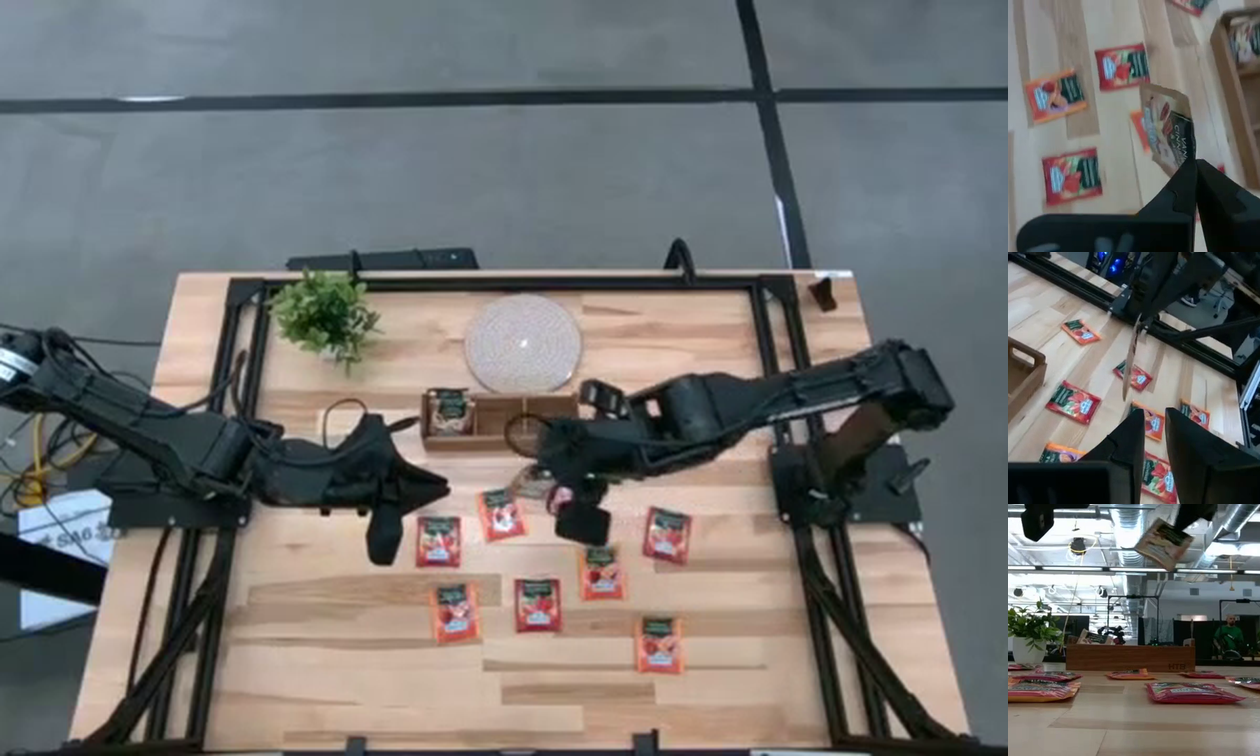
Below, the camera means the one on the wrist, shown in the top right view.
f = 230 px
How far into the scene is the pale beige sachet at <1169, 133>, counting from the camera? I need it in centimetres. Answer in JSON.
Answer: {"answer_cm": 12.4}
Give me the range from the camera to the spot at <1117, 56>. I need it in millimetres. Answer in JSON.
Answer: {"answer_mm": 353}
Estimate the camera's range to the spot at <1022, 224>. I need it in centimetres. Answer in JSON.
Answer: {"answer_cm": 32.2}
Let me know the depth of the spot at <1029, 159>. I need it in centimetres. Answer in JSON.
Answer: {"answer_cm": 33.8}
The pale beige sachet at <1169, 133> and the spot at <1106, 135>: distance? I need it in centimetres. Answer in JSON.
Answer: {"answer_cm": 21.7}
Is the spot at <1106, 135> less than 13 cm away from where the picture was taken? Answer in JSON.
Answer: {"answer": false}
